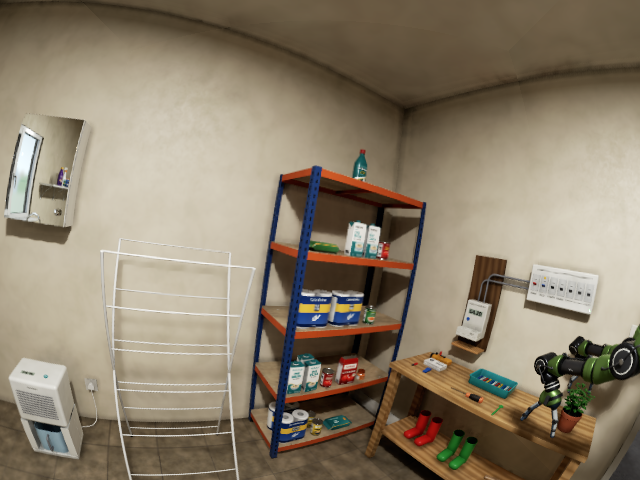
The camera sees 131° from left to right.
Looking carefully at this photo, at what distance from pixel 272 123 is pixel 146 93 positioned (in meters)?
0.83

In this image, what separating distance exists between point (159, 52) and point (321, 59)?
1116mm

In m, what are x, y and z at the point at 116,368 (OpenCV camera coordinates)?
(-1.268, 0.801, 1.289)

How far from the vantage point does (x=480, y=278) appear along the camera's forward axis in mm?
1539

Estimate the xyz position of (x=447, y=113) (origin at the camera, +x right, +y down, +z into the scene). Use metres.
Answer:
(0.995, -0.987, 1.873)

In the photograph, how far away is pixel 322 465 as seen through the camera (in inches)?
55.08

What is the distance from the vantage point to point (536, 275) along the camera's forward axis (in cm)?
117.5

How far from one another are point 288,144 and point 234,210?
1.842ft

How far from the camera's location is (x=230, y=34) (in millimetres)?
1435

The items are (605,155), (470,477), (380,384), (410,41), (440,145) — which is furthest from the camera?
(380,384)

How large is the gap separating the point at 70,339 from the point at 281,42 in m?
2.34

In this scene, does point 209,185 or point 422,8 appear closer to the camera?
point 422,8

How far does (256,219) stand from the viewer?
5.597 feet

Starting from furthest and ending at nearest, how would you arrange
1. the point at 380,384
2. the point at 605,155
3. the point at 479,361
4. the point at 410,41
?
the point at 380,384 → the point at 479,361 → the point at 410,41 → the point at 605,155

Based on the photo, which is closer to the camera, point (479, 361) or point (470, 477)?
point (470, 477)

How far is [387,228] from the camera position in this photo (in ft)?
7.53

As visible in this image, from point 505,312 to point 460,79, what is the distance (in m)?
1.59

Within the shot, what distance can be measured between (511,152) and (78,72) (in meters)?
2.69

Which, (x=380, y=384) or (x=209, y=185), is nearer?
(x=209, y=185)

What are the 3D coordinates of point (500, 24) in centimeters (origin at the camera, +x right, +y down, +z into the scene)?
(94.7, -113.1, 93.6)

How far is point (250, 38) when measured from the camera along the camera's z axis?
4.949 feet

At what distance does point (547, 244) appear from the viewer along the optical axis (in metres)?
1.20

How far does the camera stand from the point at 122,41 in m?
1.09
